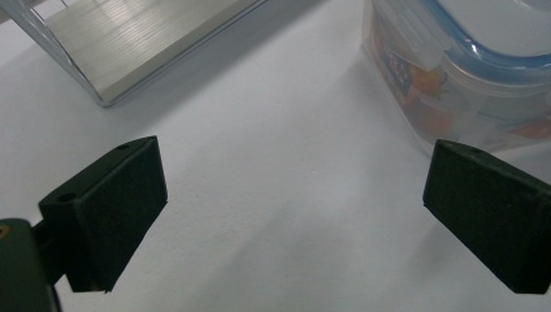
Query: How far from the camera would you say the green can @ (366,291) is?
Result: The camera can't see the green can from here.
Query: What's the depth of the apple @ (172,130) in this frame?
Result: I can't answer that: there isn't an apple in the photo.
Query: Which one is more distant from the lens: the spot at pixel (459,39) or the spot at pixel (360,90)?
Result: the spot at pixel (360,90)
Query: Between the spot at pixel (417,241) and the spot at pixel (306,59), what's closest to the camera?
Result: the spot at pixel (417,241)
